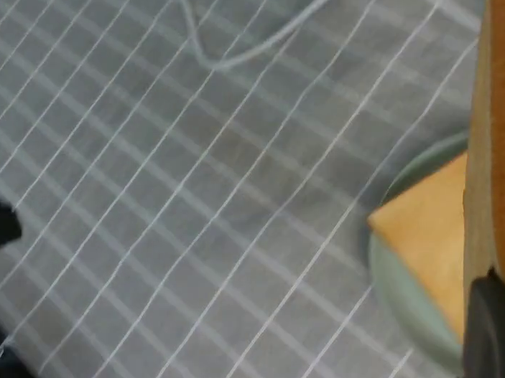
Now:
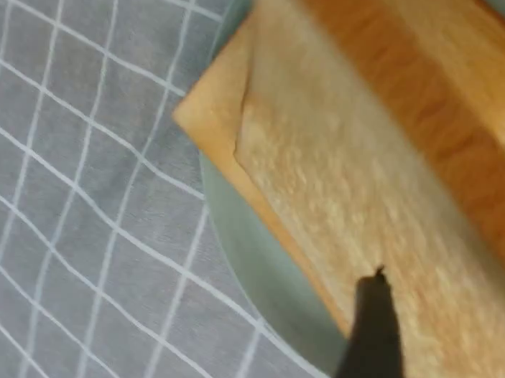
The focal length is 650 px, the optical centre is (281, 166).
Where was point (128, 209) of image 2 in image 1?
[261, 239]
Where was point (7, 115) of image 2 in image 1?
[163, 165]
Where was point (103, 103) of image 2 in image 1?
[253, 175]
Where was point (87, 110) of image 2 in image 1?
[238, 176]
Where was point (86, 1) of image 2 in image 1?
[258, 111]
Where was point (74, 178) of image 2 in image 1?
[216, 211]
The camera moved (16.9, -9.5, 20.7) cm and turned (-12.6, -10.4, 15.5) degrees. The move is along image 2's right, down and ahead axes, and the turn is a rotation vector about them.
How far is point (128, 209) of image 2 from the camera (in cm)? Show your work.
Match in image 1: (261, 239)
Lens distortion: small
With the camera's turn undone = (261, 239) rotated by (12.6, 10.4, -15.5) degrees = (380, 83)
Shift in x = 380 - 128 = 252 px
Pixels from centre = 380 - 281 = 99 px
Depth = (focal length · move right - pixels from centre · move ahead) / shift = (650 · 16.9 - 99 · 20.7) / 252 = (10985 - 2049.3) / 252 = 8935.7 / 252 = 35.5 cm
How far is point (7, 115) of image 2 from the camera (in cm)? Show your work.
Match in image 1: (163, 165)
Lens distortion: small
With the camera's turn undone = (163, 165) rotated by (12.6, 10.4, -15.5) degrees = (265, 38)
Shift in x = 265 - 7 = 258 px
Pixels from centre = 265 - 281 = -16 px
Depth = (focal length · move right - pixels from centre · move ahead) / shift = (650 · 16.9 - (-16) · 20.7) / 258 = (10985 - (-331.2)) / 258 = 11316.2 / 258 = 43.9 cm
